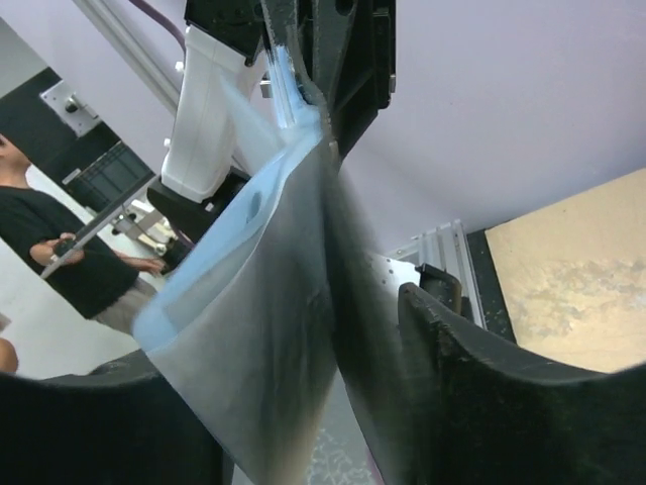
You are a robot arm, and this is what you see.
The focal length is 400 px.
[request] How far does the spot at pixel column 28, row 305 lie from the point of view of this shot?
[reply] It's about 2.232 metres away.
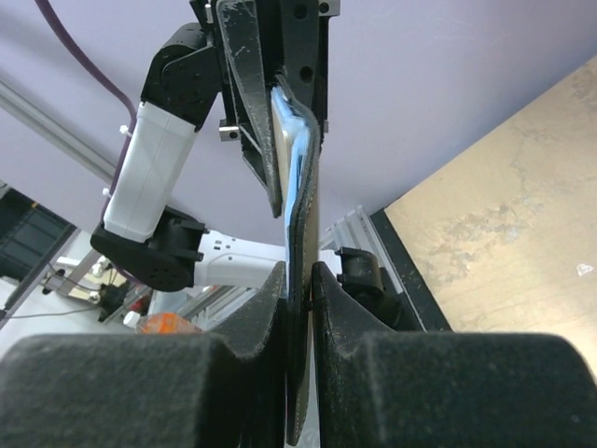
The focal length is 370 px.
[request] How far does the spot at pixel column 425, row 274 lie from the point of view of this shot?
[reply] It's about 0.607 metres away.
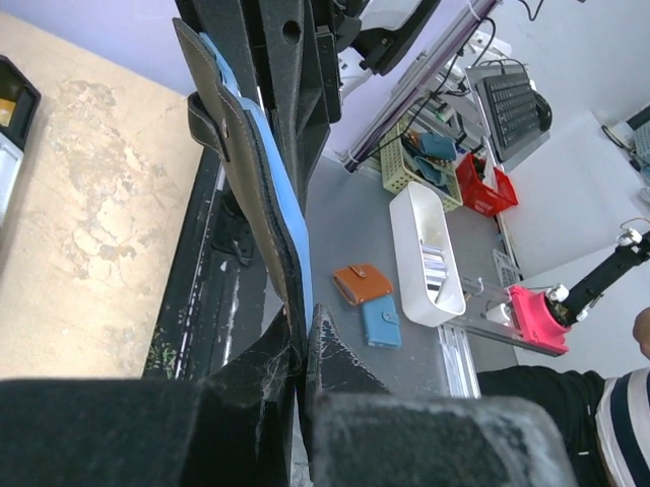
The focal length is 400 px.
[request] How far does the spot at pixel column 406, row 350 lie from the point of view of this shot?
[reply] It's about 0.751 metres away.
